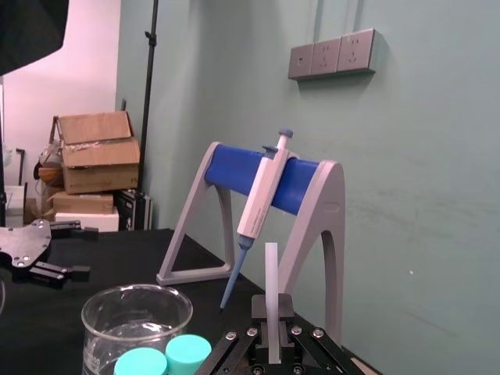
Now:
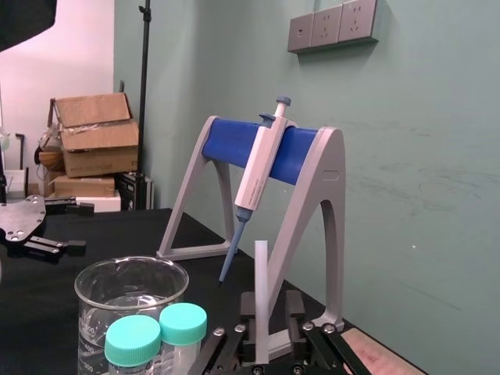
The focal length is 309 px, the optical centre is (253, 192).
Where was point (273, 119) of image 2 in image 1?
[276, 150]
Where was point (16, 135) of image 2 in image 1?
[17, 150]
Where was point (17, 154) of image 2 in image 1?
[17, 169]
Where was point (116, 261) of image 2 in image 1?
[121, 289]
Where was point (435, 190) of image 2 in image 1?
[432, 217]
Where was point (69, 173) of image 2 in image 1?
[68, 189]
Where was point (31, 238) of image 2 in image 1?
[36, 264]
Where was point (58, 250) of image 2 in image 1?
[62, 276]
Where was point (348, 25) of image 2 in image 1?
[347, 56]
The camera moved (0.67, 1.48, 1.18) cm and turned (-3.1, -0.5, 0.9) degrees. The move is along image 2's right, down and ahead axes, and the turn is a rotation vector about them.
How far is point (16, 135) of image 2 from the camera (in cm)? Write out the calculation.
Same point in image 1: (17, 150)
Lens distortion: small
Corrected for the turn = (17, 150) rotated by (3.1, 0.5, -0.9) degrees = (18, 137)
Parallax in x = 18 - 16 = 2 px, too small to triangulate
Depth ~ 219.0 cm
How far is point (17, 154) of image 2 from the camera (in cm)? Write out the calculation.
Same point in image 1: (17, 169)
Lens distortion: small
Corrected for the turn = (17, 169) rotated by (3.1, 0.5, -0.9) degrees = (20, 156)
Parallax in x = 20 - 17 = 3 px, too small to triangulate
Depth ~ 222.0 cm
